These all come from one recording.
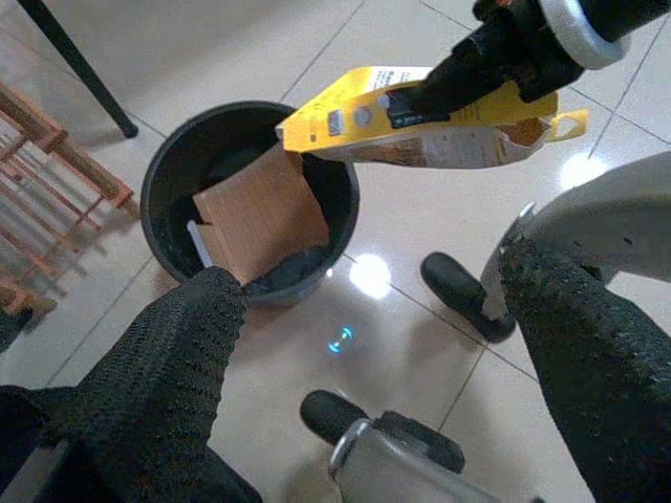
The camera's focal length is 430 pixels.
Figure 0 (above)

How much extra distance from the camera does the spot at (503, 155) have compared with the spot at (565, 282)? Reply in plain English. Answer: Around 8.1 in, I think.
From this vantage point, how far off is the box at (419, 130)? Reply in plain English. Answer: I'd estimate 11.2 in.
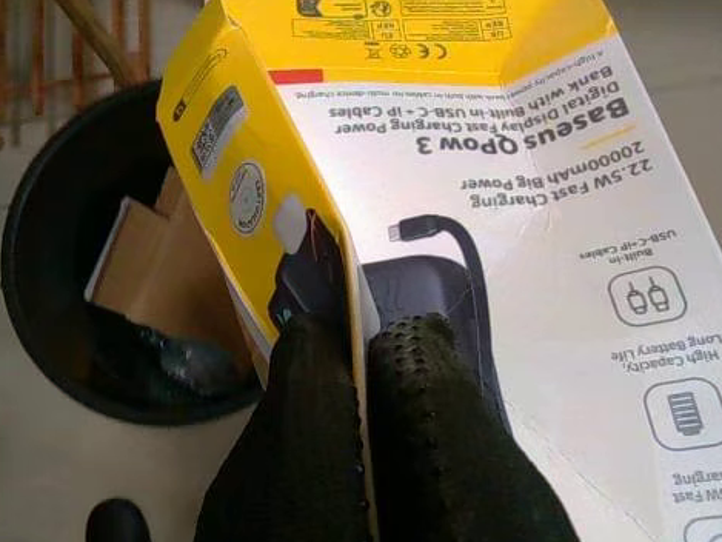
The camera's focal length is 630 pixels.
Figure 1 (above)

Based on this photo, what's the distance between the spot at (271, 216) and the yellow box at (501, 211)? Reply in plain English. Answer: Looks like 2.1 in.
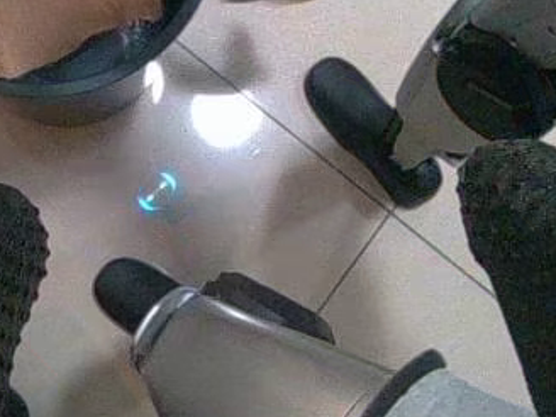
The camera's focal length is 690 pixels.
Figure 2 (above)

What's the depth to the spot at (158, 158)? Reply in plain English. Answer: 26.4 in, roughly.
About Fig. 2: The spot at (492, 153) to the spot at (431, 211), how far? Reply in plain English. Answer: Estimated: 25.2 in.
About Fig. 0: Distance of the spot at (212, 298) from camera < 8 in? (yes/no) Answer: yes
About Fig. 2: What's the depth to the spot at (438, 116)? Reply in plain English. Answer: 20.1 in.
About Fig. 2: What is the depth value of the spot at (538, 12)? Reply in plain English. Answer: About 13.4 in from the camera.
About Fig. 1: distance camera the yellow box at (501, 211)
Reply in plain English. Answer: The yellow box at (501, 211) sits about 5.4 in away.
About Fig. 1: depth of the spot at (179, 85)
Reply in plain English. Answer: It's 5.1 in away.
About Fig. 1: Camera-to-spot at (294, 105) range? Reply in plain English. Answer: Maybe 5.2 in.
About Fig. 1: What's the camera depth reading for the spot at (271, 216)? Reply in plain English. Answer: Its depth is about 4.3 in.
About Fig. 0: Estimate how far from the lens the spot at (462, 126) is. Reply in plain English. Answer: Maybe 10.9 in.
